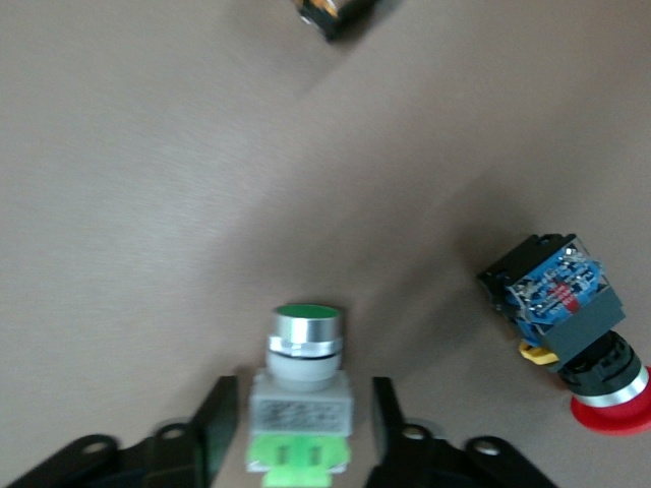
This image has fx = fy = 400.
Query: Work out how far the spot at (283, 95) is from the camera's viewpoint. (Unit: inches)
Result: 6.2 in from the camera.
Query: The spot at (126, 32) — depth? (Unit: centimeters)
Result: Maybe 15.0 cm.
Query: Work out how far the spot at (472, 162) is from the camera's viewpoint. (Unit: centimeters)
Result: Estimated at 16.6 cm.
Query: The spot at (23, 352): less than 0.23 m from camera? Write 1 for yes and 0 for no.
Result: 1
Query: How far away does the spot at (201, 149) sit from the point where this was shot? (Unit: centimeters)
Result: Roughly 15.7 cm.
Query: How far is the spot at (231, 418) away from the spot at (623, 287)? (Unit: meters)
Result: Around 0.180 m, point to point.
